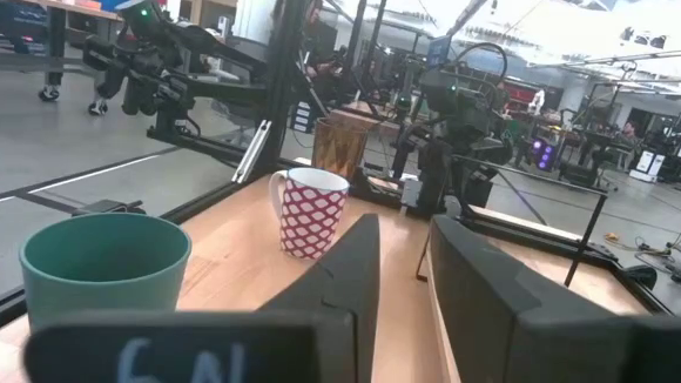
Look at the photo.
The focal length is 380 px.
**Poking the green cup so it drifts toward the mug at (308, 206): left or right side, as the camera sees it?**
left

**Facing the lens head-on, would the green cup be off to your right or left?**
right

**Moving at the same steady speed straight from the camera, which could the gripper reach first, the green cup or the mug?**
the green cup

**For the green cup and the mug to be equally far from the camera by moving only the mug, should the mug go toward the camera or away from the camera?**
toward the camera

